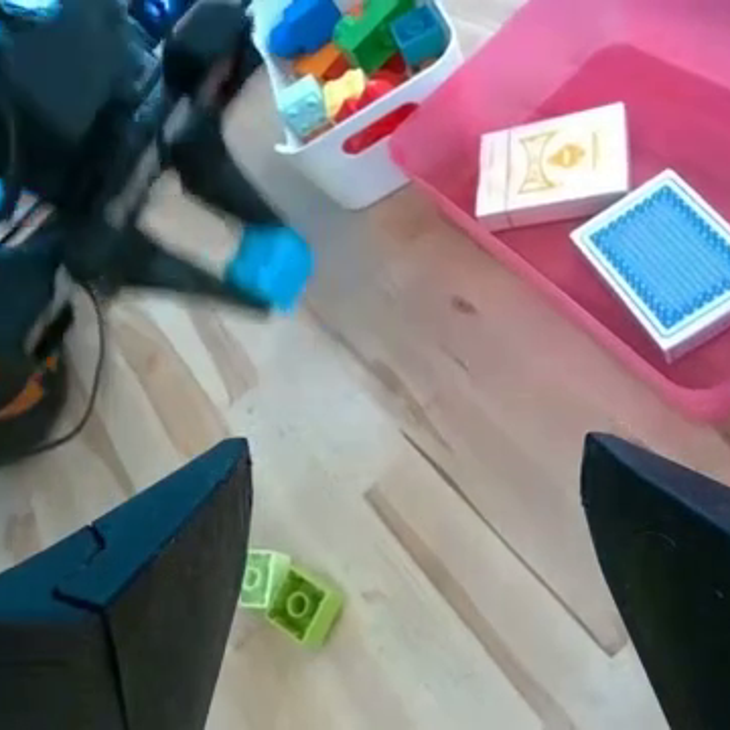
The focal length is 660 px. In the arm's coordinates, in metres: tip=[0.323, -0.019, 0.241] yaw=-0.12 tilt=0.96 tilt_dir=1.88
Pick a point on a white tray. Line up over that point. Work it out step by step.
White tray: pixel (361, 140)
Going straight down, the gripper lands at: (673, 616)
Error right in the image: about -0.127 m
Error up in the image: about 0.304 m
Image right, in the arm's axes = (cos(yaw), sin(yaw)) = (cos(-0.12), sin(-0.12)) = (0.993, -0.120)
Image up, in the arm's axes = (-sin(yaw), cos(yaw)) = (0.120, 0.993)
Move = error right * image right + error up * image up = -0.127 * (0.993, -0.120) + 0.304 * (0.120, 0.993) = (-0.090, 0.317) m
Target = tip + move = (0.323, -0.019) + (-0.090, 0.317) = (0.233, 0.298) m
Distance to move = sqrt((-0.090)^2 + 0.317^2) = 0.330 m
Already lined up (within 0.02 m)? 0.330 >= 0.02, so no
